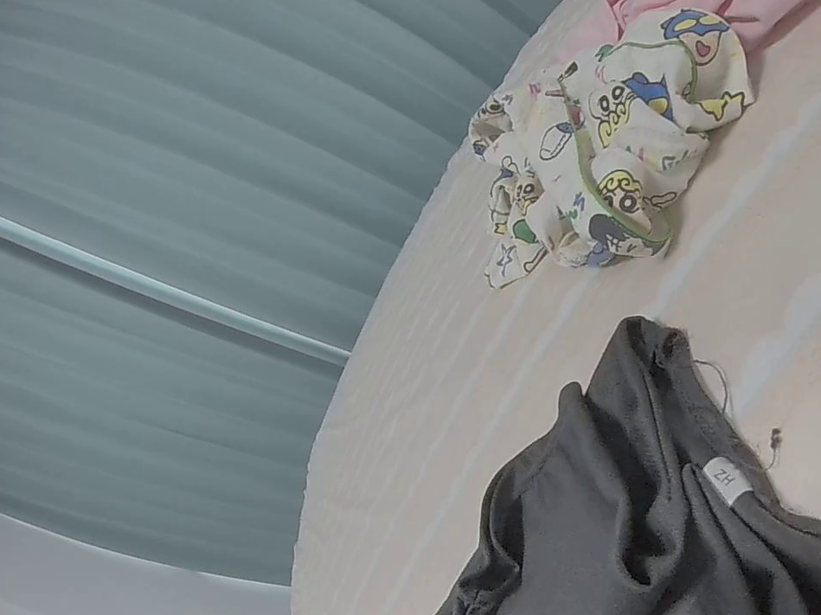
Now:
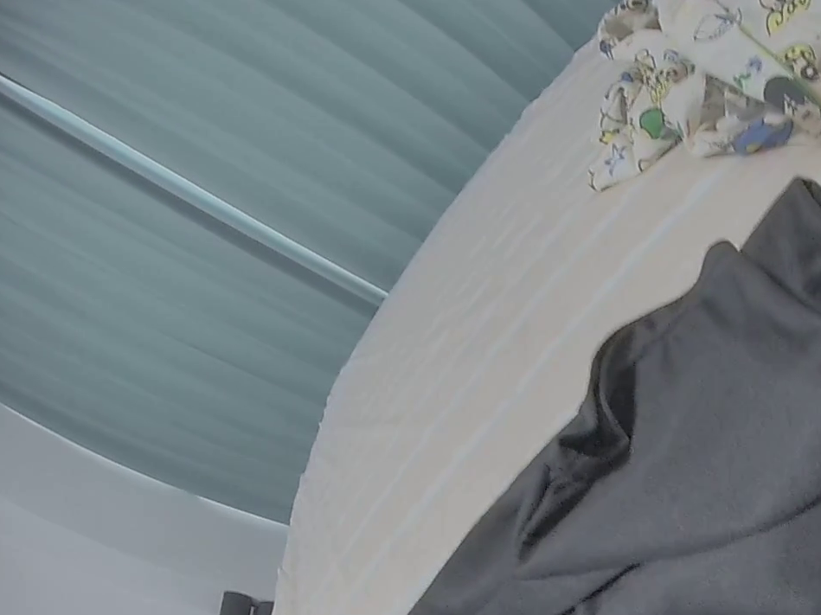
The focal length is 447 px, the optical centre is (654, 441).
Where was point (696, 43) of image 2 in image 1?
[541, 162]
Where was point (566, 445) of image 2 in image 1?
[467, 584]
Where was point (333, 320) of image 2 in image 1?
[301, 385]
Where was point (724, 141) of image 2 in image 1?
[580, 258]
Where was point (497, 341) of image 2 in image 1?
[433, 440]
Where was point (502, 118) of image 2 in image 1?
[430, 165]
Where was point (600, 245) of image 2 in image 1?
[500, 353]
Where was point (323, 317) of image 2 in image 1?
[290, 384]
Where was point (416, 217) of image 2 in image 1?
[363, 273]
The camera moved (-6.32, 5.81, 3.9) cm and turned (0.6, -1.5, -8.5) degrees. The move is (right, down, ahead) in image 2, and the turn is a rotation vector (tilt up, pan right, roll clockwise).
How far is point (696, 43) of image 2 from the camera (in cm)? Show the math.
Same point in image 1: (541, 162)
Lens distortion: too large to triangulate
Estimated depth ≈ 21.4 cm
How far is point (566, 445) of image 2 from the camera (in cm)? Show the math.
Same point in image 1: (467, 584)
Lens distortion: too large to triangulate
Estimated depth ≈ 17.3 cm
